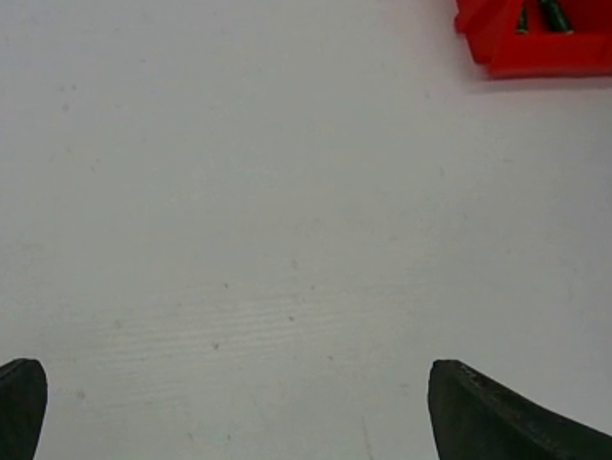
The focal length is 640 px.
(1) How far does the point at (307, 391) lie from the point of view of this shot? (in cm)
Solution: Depth: 40.0 centimetres.
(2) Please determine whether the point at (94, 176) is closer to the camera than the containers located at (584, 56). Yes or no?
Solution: Yes
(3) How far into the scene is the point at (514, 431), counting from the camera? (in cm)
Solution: That's 10.0 centimetres.
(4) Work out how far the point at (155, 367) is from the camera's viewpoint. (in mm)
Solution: It's about 374 millimetres away.
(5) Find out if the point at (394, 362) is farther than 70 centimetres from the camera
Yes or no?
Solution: No
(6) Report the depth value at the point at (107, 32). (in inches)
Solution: I'd say 17.5 inches.
